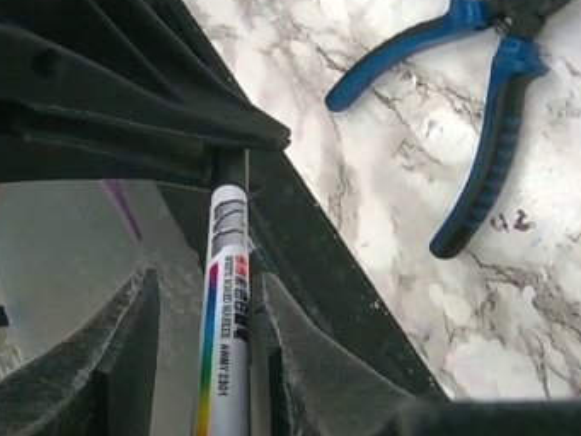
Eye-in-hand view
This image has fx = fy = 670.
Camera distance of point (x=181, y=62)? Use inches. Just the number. 9
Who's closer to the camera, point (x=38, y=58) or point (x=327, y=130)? point (x=38, y=58)
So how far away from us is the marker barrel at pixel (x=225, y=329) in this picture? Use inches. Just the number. 5
